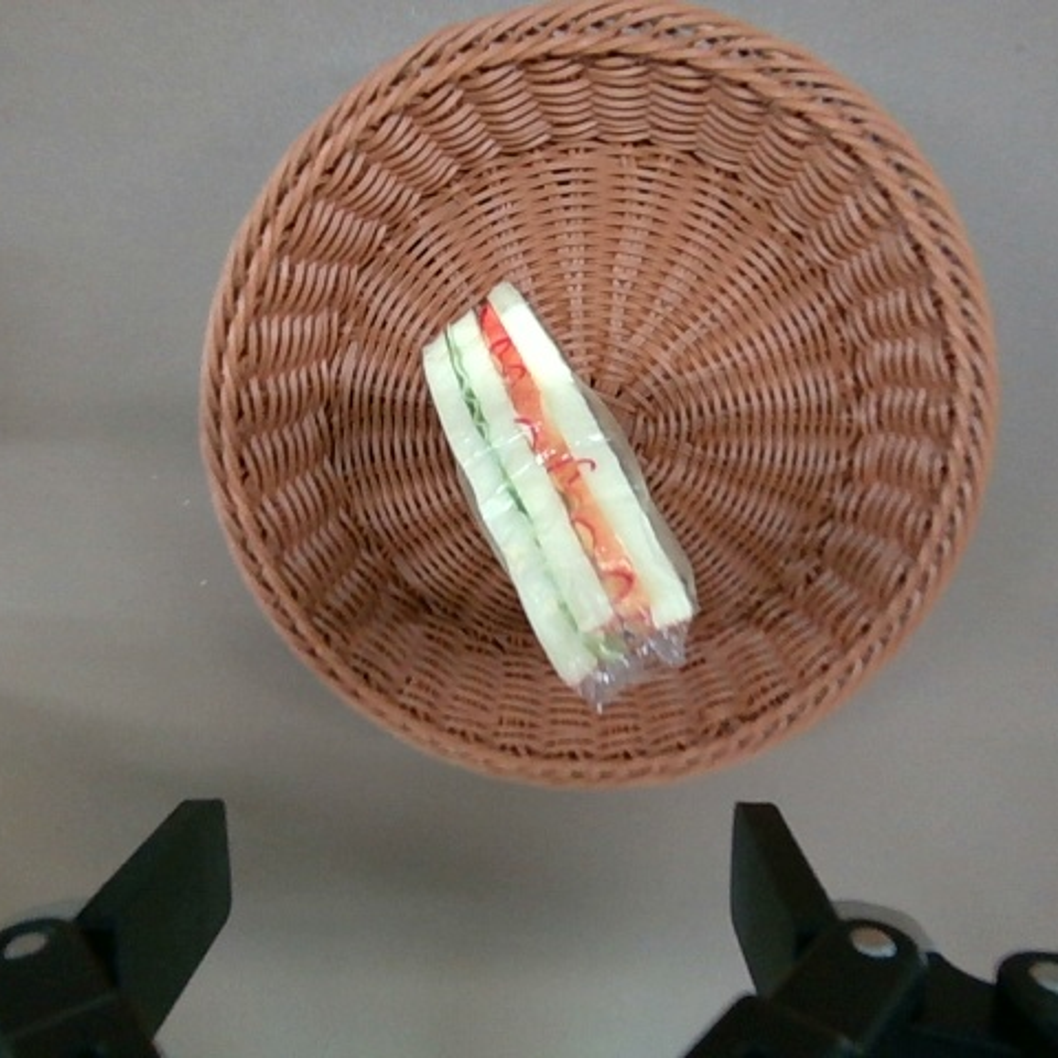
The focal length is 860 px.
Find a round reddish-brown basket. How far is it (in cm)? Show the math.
Pixel: (829, 287)
Edge pixels: (320, 672), (880, 112)
Size in the image = √((880 - 320)² + (672 - 112)²) = 792 px
Actual size ≈ 28.9 cm
Depth = focal length × actual size / size in the image = 860 × 28.9 / 792 = 31.4 cm
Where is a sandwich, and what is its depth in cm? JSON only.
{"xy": [552, 490], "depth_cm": 28.1}
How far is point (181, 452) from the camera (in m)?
0.376
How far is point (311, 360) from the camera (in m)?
0.342
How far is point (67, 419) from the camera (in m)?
0.372
